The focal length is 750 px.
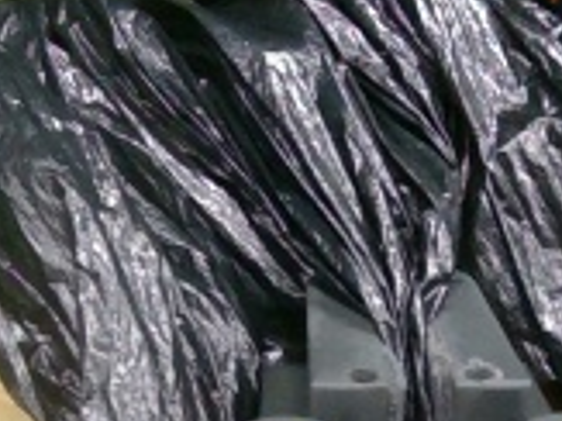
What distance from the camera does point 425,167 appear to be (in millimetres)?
124

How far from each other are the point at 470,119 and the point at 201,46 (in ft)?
0.159

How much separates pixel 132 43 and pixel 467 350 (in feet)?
0.285

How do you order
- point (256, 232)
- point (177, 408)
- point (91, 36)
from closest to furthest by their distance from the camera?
1. point (177, 408)
2. point (256, 232)
3. point (91, 36)

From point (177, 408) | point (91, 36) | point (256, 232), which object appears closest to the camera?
point (177, 408)

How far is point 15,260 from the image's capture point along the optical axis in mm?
102

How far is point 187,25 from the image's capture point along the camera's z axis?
13.9cm

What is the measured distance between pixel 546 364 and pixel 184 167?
6.3cm

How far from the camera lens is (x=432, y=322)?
91mm

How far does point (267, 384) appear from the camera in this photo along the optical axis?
8.9cm

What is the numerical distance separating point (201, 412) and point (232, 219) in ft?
0.106

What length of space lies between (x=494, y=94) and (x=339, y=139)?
0.110ft

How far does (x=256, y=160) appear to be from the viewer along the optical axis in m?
0.120

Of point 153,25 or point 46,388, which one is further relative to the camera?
point 153,25

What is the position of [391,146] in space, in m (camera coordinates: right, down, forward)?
(0.018, -0.010, 0.124)

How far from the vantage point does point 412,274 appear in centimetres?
10.3

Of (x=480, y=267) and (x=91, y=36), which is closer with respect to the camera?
(x=480, y=267)

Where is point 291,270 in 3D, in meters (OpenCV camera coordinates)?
(0.002, 0.009, 0.109)

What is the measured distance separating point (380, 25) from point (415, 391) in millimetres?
80

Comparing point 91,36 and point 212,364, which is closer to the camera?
point 212,364

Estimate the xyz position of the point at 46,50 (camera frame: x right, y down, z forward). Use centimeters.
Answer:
(-4.2, -2.8, 13.9)

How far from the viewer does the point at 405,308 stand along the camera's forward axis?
0.095 m

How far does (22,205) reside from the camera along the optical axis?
0.106 metres
